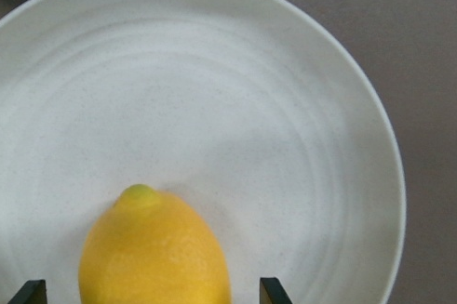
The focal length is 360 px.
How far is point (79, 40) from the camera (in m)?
0.172
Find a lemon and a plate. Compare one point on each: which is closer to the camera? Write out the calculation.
Lemon: at (153, 275), depth ≈ 14.6 cm
Plate: at (178, 80), depth ≈ 18.5 cm
Depths: 14.6 < 18.5
Closer to the camera: lemon
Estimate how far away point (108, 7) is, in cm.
16.5
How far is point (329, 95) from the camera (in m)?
0.175
